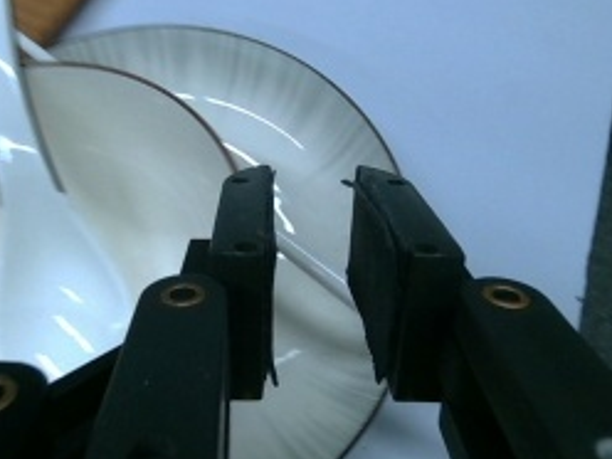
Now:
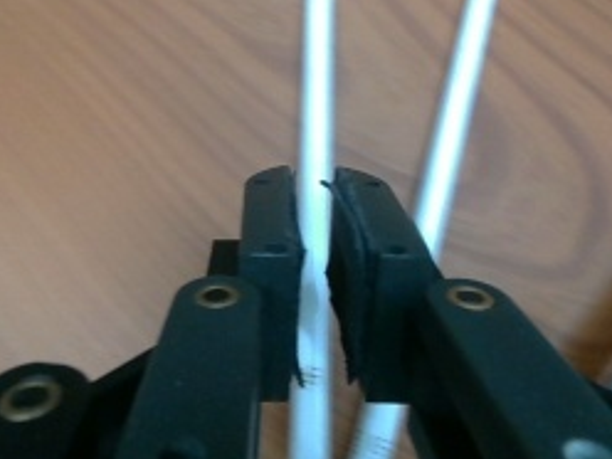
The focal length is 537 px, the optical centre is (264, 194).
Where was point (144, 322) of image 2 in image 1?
out of view
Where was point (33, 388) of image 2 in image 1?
on the gripper
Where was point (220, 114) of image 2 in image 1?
out of view
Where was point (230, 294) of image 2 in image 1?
on the gripper
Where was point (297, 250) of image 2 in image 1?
on the gripper
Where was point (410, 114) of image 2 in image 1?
out of view
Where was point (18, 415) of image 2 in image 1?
on the gripper
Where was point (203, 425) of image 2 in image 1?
on the gripper
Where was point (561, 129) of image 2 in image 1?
out of view
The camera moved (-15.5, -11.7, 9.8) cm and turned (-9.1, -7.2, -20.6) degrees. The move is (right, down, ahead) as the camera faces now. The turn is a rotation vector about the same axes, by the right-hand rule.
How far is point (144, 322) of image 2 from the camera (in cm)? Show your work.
In image 1: out of view, so can't triangulate
Depth: about 12.4 cm
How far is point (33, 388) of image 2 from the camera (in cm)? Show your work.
In image 1: it moves with the camera, so can't triangulate
Depth: about 5.9 cm
